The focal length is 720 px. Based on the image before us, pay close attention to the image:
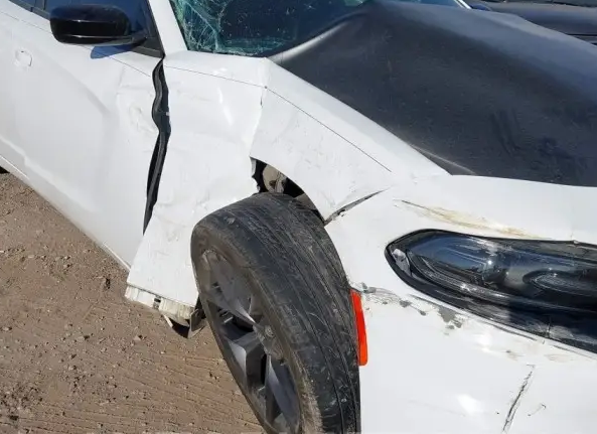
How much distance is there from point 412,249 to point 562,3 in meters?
6.92

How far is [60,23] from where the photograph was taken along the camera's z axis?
247cm

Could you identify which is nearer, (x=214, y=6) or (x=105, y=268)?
(x=214, y=6)

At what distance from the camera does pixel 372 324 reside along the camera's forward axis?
5.50 ft

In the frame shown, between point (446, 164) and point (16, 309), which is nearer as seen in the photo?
point (446, 164)

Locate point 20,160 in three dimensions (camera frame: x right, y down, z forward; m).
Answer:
(-1.33, -0.27, 3.53)

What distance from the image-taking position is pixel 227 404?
2.50 meters

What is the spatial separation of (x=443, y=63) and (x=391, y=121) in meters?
0.38

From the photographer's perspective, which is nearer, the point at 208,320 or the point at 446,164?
the point at 446,164

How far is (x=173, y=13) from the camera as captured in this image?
2.58 m

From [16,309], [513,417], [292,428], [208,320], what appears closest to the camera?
[513,417]

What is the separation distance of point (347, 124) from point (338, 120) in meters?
0.03

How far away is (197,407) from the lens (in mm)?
2480

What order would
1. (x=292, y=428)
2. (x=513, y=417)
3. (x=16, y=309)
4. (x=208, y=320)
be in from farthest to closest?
(x=16, y=309) > (x=208, y=320) > (x=292, y=428) > (x=513, y=417)

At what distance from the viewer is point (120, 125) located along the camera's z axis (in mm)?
2578

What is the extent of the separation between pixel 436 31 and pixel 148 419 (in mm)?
1580

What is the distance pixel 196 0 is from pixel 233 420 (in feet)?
4.91

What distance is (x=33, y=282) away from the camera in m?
3.36

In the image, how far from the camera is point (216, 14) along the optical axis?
103 inches

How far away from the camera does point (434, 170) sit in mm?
1684

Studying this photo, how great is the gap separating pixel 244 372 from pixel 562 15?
19.8 feet

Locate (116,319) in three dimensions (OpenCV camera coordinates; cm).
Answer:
(-76, 43, 305)

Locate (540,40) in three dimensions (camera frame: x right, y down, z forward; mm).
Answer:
(827, -603, 2414)
